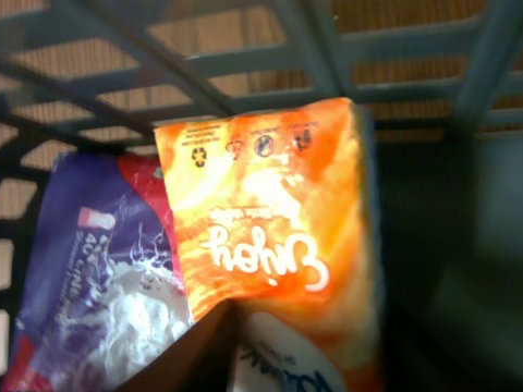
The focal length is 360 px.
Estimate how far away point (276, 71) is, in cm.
8.3
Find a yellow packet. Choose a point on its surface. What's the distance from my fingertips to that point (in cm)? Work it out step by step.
Where the fingertips would meet: at (302, 321), depth ≈ 9.5 cm
Yellow packet: at (268, 172), depth ≈ 7.6 cm
Ahead = object depth - fingertip depth = 7.6 - 9.5 = -1.9 cm
Right of the fingertips ≈ -0.7 cm
Down from the fingertips ≈ -3.9 cm
Distance = √(ahead² + right² + down²) = √((-1.9)² + (-0.7)² + (-3.9)²) = 4.4 cm
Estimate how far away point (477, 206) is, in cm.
14.0
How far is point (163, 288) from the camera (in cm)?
10.9
